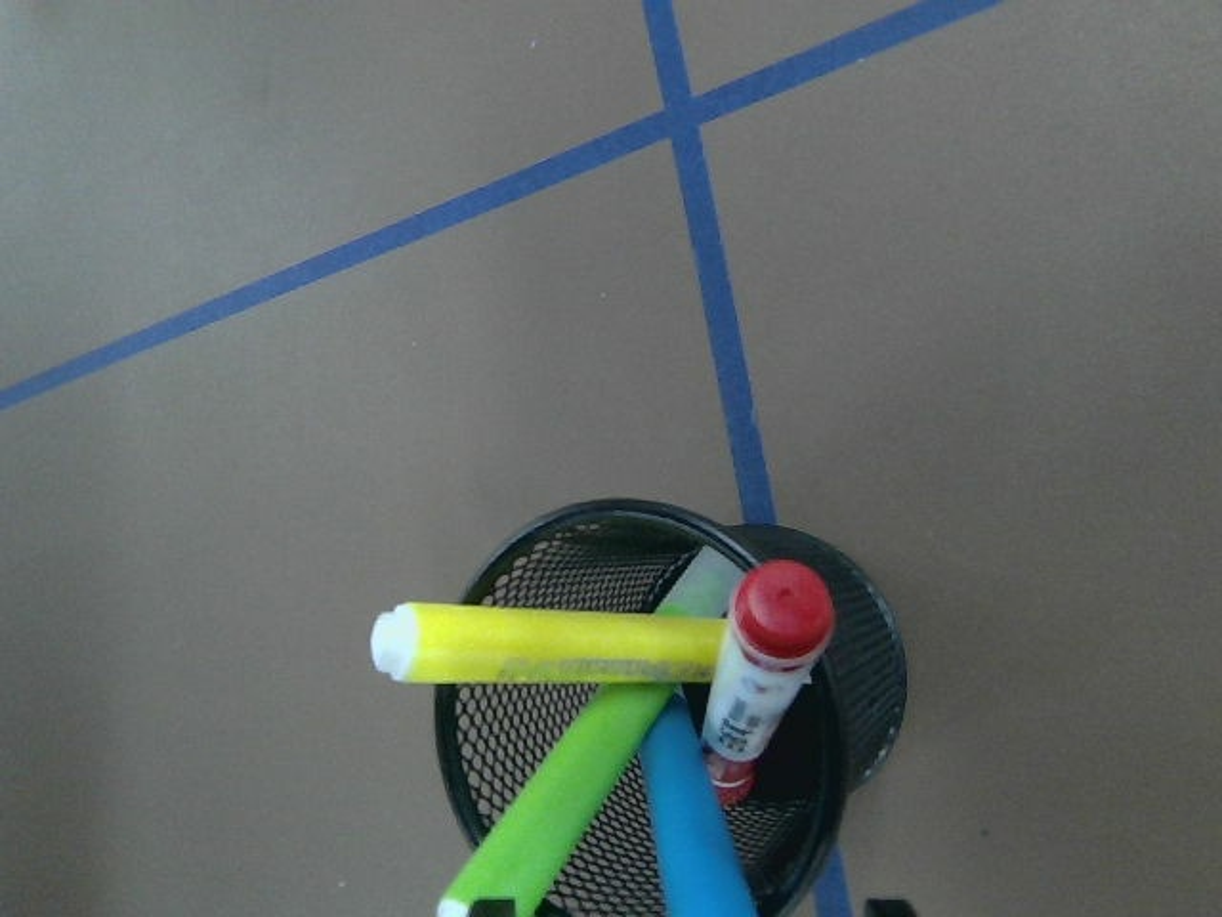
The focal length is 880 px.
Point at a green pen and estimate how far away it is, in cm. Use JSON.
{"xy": [571, 793], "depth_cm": 16.0}
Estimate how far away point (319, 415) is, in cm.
34.7
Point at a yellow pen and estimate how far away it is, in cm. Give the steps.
Pixel: (547, 646)
Endpoints: (547, 682), (550, 610)
Apparent size = √((550 - 547)² + (682 - 610)²) = 72 px
Actual size ≈ 1.3 cm
Distance from the camera = focal length × actual size / apparent size = 880 × 1.3 / 72 = 15.9 cm
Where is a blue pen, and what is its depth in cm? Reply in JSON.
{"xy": [694, 826], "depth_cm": 15.3}
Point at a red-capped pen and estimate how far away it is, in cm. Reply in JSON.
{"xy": [764, 660], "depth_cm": 15.1}
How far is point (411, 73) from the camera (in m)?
0.340
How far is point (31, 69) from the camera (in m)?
0.455
